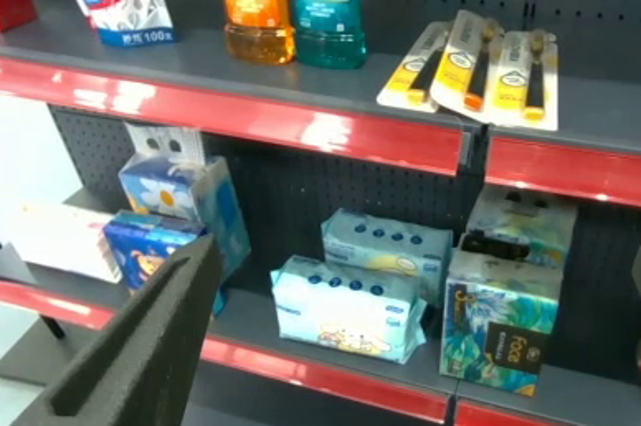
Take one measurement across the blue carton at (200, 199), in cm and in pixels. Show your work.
Physical size ≈ 20.3 cm
Edges: (137, 154), (246, 233)
Size in the image = √((246 − 137)² + (233 − 154)²) = 135 px
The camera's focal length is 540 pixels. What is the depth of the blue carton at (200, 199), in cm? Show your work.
Depth = focal length × physical size ÷ size in the image = 540 × 20.3 ÷ 135 = 81.2 cm
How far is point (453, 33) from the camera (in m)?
0.577
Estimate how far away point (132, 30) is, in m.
0.591
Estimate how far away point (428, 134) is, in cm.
47.8
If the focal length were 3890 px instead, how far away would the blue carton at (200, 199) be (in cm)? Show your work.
Depth = focal length × physical size ÷ size in the image = 3890 × 20.3 ÷ 135 = 584.9 cm
